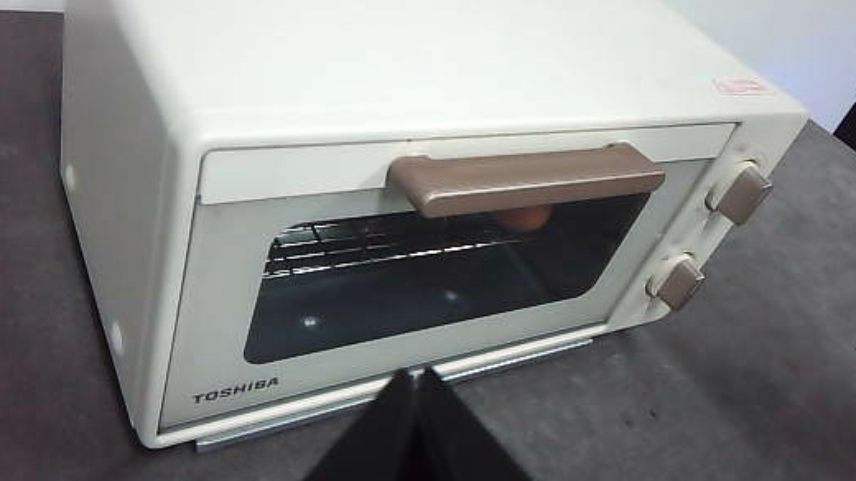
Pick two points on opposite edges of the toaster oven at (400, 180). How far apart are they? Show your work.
Physical size ≈ 40.7 cm
Endpoints: (61, 168), (765, 193)
Size in pixels = √((765 - 61)² + (193 - 168)²) = 704 px
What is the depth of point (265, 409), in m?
0.376
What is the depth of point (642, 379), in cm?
52.7
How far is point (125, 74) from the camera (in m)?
0.296
